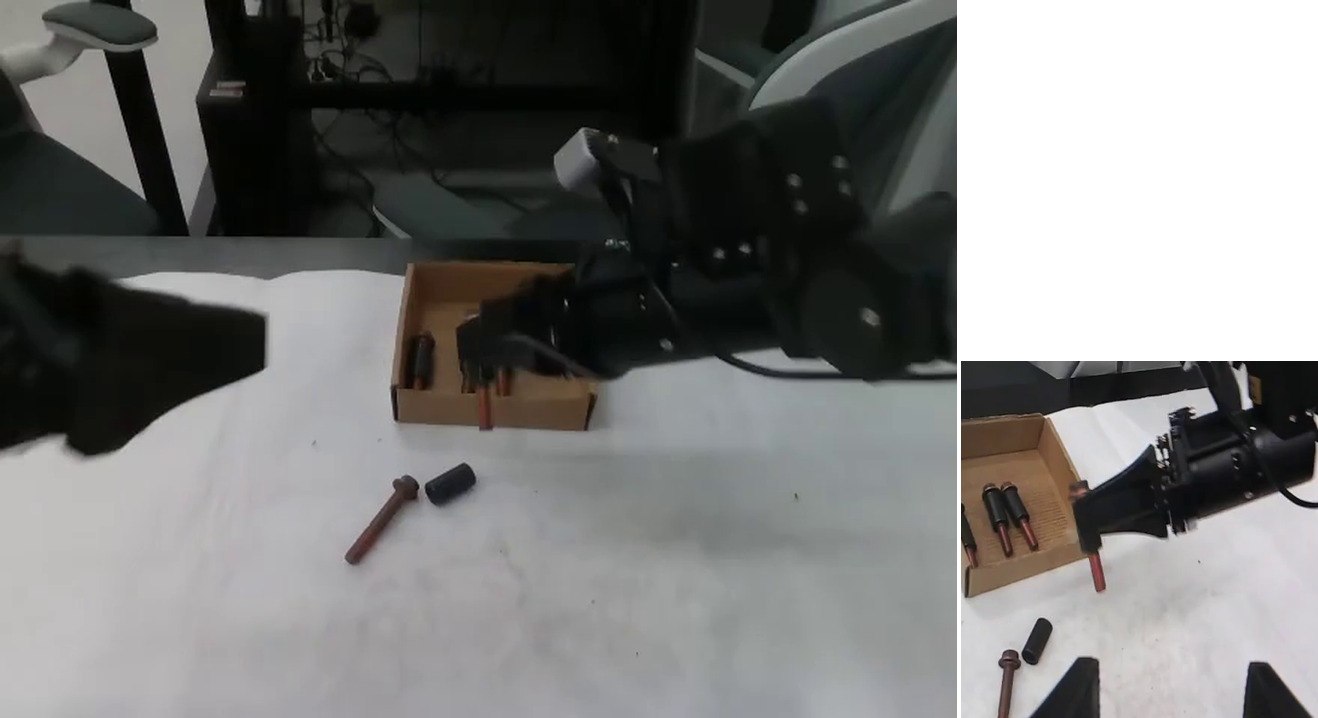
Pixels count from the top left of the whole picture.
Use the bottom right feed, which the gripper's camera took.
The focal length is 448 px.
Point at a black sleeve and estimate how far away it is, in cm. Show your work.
Location: (1037, 640)
Edges: (1027, 663), (1047, 620)
Size in the image = √((1047 - 1027)² + (663 - 620)²) = 47 px
True size ≈ 3.9 cm
Distance = focal length · true size / size in the image = 448 · 3.9 / 47 = 37.2 cm
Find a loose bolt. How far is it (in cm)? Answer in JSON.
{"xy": [1003, 695], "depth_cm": 34.7}
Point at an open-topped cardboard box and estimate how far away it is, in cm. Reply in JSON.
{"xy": [1024, 568], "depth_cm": 40.0}
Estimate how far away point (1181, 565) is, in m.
0.502
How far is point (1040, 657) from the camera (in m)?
0.380
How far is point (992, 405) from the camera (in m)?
0.542
